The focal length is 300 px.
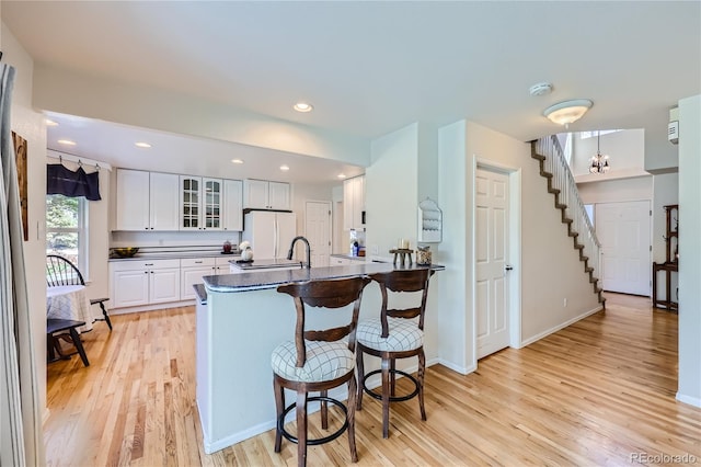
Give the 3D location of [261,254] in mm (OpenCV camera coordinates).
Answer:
(-1670, 400, 5645)

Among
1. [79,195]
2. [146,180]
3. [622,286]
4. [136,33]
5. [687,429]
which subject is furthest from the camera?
[622,286]

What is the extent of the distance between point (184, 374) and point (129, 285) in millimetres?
2739

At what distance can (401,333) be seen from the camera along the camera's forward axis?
204 cm

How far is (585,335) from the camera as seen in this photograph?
3803mm

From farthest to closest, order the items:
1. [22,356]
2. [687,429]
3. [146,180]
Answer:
[146,180]
[687,429]
[22,356]

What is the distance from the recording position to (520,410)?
2.24 metres

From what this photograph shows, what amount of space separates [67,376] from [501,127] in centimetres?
471

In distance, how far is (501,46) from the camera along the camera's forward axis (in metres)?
1.72

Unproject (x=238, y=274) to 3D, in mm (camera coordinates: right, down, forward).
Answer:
(-811, 297, 2180)

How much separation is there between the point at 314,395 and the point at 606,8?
2865mm

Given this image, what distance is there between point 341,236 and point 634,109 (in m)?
5.07

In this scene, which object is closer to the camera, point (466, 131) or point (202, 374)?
point (202, 374)

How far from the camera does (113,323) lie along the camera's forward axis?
4246 mm

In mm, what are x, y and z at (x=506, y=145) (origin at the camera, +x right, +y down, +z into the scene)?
(1689, -954, 3264)

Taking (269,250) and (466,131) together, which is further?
(269,250)

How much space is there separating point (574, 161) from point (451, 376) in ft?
22.5

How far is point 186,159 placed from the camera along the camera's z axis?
4.29 m

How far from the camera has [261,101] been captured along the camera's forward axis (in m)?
2.42

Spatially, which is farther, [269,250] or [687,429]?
[269,250]

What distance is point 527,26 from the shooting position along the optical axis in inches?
61.2

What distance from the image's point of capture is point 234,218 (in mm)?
5855

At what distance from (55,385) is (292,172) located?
150 inches
